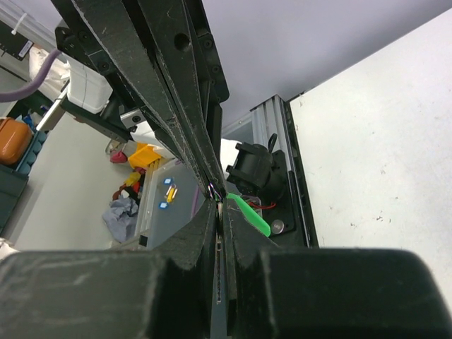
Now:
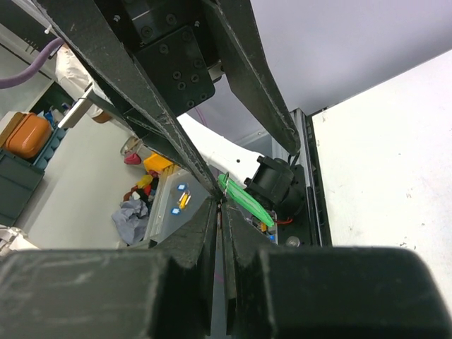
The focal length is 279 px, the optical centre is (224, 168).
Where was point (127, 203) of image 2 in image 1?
[117, 201]
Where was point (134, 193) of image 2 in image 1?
[123, 191]
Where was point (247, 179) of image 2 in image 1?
[228, 166]
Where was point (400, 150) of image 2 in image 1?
[374, 129]
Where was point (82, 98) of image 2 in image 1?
[59, 99]
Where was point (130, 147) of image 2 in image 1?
[115, 145]
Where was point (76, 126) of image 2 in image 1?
[56, 128]
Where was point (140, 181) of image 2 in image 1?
[128, 179]
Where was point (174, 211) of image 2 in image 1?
[161, 205]
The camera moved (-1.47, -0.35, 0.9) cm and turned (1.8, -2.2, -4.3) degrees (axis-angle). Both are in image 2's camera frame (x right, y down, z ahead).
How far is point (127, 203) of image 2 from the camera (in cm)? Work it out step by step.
In image 1: (117, 201)
Lens distortion: small
Corrected for the turn = (117, 201) rotated by (-1.8, 2.2, 4.3) degrees = (126, 202)
Parallax in x = 126 - 127 = -1 px, too small to triangulate
Depth by eye ≈ 243.6 cm
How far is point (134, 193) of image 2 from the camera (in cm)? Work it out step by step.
In image 1: (123, 191)
Lens distortion: small
Corrected for the turn = (123, 191) rotated by (-1.8, 2.2, 4.3) degrees = (133, 192)
Parallax in x = 133 - 134 = -1 px, too small to triangulate
Depth by eye ≈ 249.8 cm
